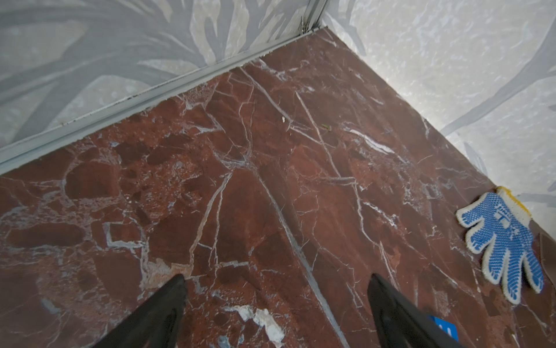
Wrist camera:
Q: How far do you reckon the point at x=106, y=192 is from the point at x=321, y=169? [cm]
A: 22.1 cm.
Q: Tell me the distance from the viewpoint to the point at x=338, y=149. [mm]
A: 282 mm.
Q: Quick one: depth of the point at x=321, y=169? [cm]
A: 25.5 cm.
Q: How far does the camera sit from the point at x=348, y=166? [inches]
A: 10.9 in.
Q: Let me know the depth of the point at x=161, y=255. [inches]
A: 6.2 in.
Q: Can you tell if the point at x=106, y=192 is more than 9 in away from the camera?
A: No.
